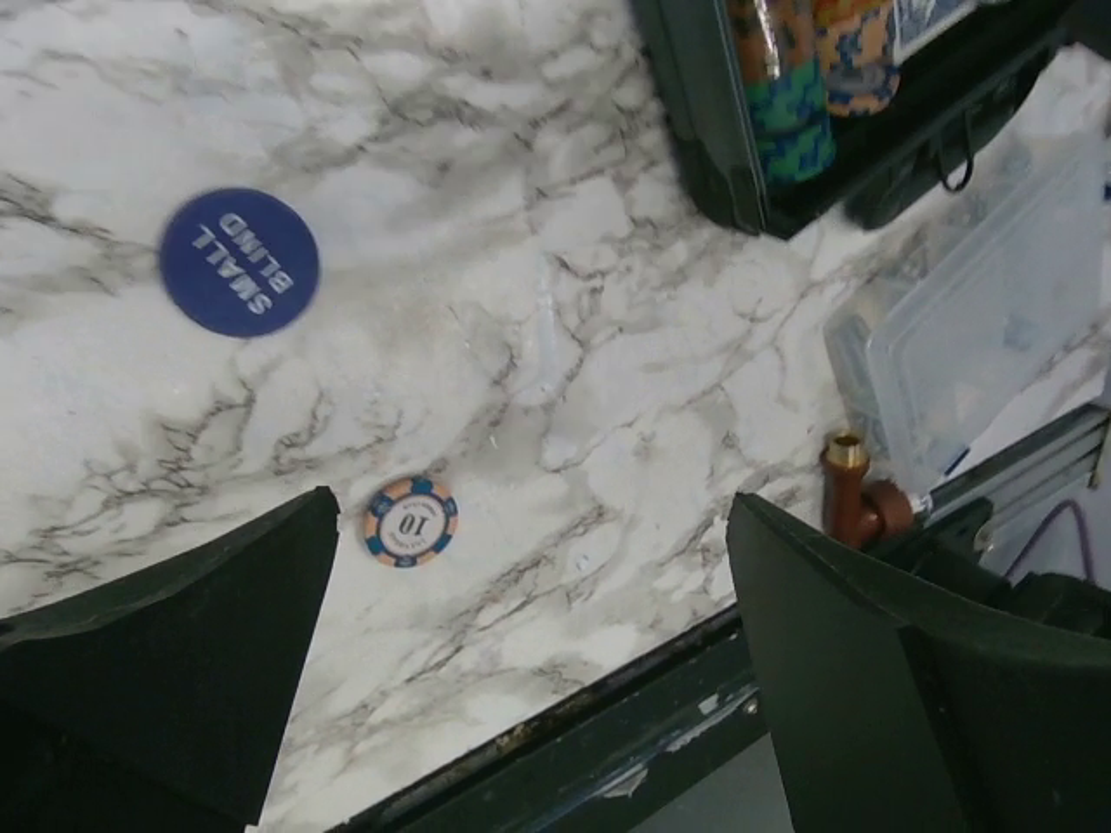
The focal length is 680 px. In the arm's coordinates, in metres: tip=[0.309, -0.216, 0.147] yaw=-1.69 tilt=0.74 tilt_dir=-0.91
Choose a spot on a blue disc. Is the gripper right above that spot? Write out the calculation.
Blue disc: pixel (236, 252)
Going straight down, the gripper lands at: (351, 366)
Error right in the image ≈ -0.034 m
Error up in the image ≈ 0.044 m
Image right, in the arm's axes = (cos(yaw), sin(yaw)) = (cos(-1.69), sin(-1.69)) = (-0.119, -0.993)
Image up, in the arm's axes = (-sin(yaw), cos(yaw)) = (0.993, -0.119)
Move = error right × image right + error up × image up = -0.034 × (-0.119, -0.993) + 0.044 × (0.993, -0.119) = (0.048, 0.029) m
Target = tip + move = (0.309, -0.216) + (0.048, 0.029) = (0.357, -0.187) m
Length of the move = √(0.048² + 0.029²) = 0.056 m
Lined up (within 0.02 m)? 0.056 ≥ 0.02, so no
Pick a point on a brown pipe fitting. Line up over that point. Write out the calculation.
Brown pipe fitting: pixel (870, 512)
Going straight down, the gripper lands at: (351, 366)
Error right in the image ≈ 0.316 m
Error up in the image ≈ -0.147 m
Image right, in the arm's axes = (cos(yaw), sin(yaw)) = (cos(-1.69), sin(-1.69)) = (-0.119, -0.993)
Image up, in the arm's axes = (-sin(yaw), cos(yaw)) = (0.993, -0.119)
Move = error right × image right + error up × image up = 0.316 × (-0.119, -0.993) + (-0.147) × (0.993, -0.119) = (-0.184, -0.296) m
Target = tip + move = (0.309, -0.216) + (-0.184, -0.296) = (0.125, -0.512) m
Length of the move = √((-0.184)² + (-0.296)²) = 0.349 m
Lined up before moving (within 0.02 m)? 0.349 ≥ 0.02, so no
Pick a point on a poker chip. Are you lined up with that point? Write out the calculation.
Poker chip: pixel (410, 512)
Going straight down, the gripper lands at: (351, 366)
Error right in the image ≈ 0.015 m
Error up in the image ≈ -0.065 m
Image right, in the arm's axes = (cos(yaw), sin(yaw)) = (cos(-1.69), sin(-1.69)) = (-0.119, -0.993)
Image up, in the arm's axes = (-sin(yaw), cos(yaw)) = (0.993, -0.119)
Move = error right × image right + error up × image up = 0.015 × (-0.119, -0.993) + (-0.065) × (0.993, -0.119) = (-0.066, -0.007) m
Target = tip + move = (0.309, -0.216) + (-0.066, -0.007) = (0.243, -0.223) m
Length of the move = √((-0.066)² + (-0.007)²) = 0.066 m
Lined up (within 0.02 m)? 0.066 ≥ 0.02, so no
